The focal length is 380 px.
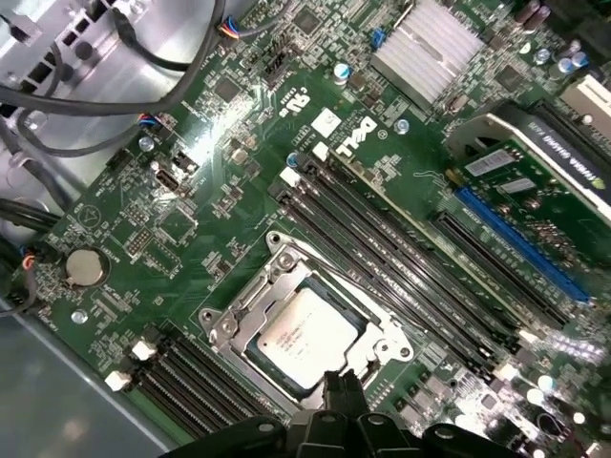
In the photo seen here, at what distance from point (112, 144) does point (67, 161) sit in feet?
0.095

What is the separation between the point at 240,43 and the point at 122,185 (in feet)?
0.331

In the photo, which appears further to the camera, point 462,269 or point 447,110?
point 447,110

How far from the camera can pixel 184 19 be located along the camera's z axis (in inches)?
8.65

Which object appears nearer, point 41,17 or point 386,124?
point 41,17

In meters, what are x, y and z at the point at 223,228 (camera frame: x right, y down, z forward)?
(-0.043, -0.004, 0.205)

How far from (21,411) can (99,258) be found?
8.6 centimetres

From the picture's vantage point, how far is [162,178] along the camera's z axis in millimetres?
194

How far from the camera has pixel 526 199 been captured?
160 mm

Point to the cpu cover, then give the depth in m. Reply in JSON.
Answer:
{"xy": [253, 291], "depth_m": 0.198}

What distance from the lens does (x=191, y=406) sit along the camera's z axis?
0.199 metres

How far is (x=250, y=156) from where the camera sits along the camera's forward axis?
206 mm

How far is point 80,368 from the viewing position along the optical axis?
0.196 meters

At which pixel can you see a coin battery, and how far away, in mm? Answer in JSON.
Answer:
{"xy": [84, 270], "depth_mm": 197}

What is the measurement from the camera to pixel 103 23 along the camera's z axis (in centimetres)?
21.3

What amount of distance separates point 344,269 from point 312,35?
0.425 feet

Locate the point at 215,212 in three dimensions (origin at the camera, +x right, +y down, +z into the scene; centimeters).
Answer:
(-4.8, -1.3, 20.5)

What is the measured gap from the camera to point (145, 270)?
0.669 ft

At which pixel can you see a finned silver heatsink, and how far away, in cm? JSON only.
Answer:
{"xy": [430, 43], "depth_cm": 19.8}
